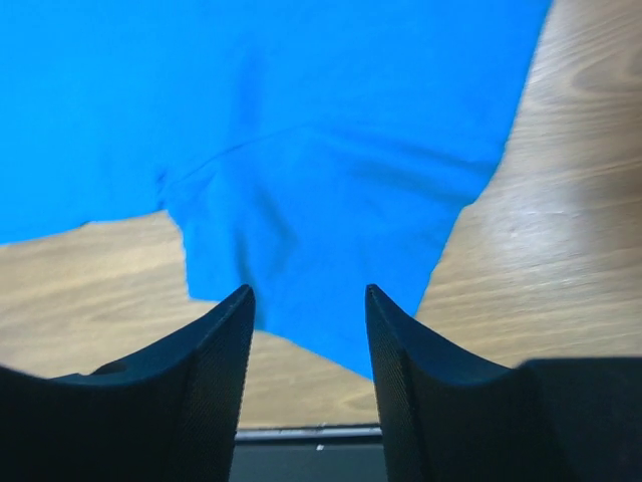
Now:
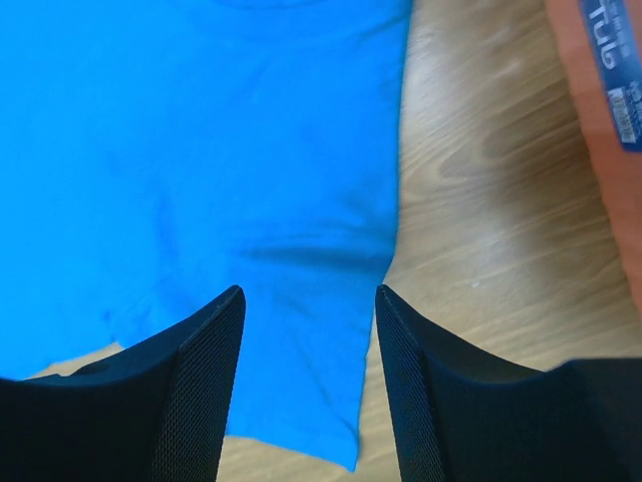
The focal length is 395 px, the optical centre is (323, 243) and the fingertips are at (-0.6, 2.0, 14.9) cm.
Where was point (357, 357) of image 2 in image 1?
[422, 271]
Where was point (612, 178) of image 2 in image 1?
out of view
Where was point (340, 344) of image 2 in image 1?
[409, 253]
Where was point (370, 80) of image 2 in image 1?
out of view
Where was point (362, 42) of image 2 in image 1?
out of view
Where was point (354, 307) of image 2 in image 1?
[436, 218]
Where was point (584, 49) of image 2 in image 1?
out of view
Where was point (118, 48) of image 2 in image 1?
out of view
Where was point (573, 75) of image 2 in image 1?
out of view
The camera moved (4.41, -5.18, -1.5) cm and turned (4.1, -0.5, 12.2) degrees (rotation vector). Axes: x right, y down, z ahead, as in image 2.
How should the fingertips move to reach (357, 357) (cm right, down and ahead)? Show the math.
In image 1: (422, 271)
Lens distortion: small
With the camera's turn undone = (422, 271) rotated by (-4.1, 0.5, -12.2) degrees = (433, 277)
Shift in y = 277 - 357 = -80 px
Pixels from centre = 277 - 243 = 34 px
Depth = (focal length * move down - pixels from centre * move ahead) / shift = (395 * (-5.18) - 34 * (-1.5)) / (-80) = (-2046.1 - (-51)) / (-80) = -1995.1 / (-80) = 24.9 cm
Right of the camera = (x - centre x) * depth / focal length = (357 - 323) * 24.9 / 395 = 2.1 cm
Down from the camera = (y - centre y) * depth / focal length = (357 - 243) * 24.9 / 395 = 7.2 cm
From the fingertips = (right, down, depth) - fingertips = (2.1, 7.2, 24.9) - (-0.6, 2.0, 14.9) = (2.7, 5.2, 10.0) cm
Would the fingertips close on that exact spot? no
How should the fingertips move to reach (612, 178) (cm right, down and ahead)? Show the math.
In image 1: out of view, so can't triangulate
Depth by eye: about 15.8 cm
Right of the camera = (x - centre x) * depth / focal length = (612 - 323) * 15.8 / 395 = 11.6 cm
Down from the camera = (y - centre y) * depth / focal length = (178 - 243) * 15.8 / 395 = -2.6 cm
From the fingertips = (right, down, depth) - fingertips = (11.6, -2.6, 15.8) - (-0.6, 2.0, 14.9) = (12.2, -4.6, 0.9) cm
Would the fingertips close on that exact spot? no
